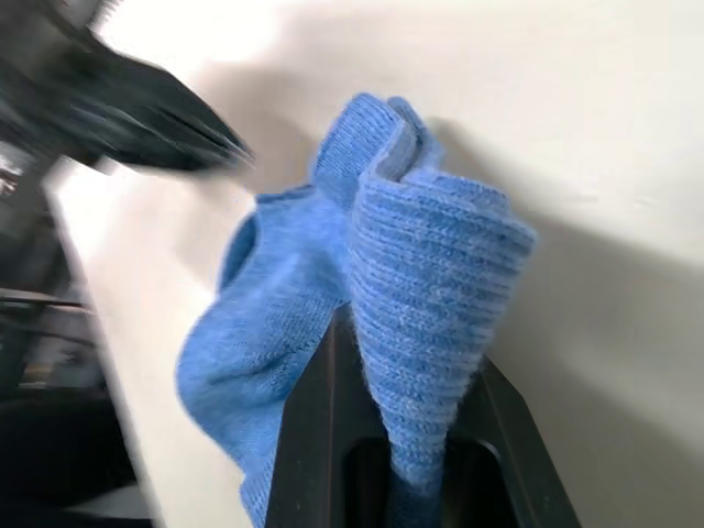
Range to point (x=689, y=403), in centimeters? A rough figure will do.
7 cm
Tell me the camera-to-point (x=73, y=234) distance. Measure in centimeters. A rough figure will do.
32 cm
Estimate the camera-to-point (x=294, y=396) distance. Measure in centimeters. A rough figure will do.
6 cm
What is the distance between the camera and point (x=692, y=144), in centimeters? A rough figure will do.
8 cm
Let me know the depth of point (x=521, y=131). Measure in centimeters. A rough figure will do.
11 cm
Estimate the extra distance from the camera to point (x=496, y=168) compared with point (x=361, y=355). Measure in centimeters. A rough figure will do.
4 cm
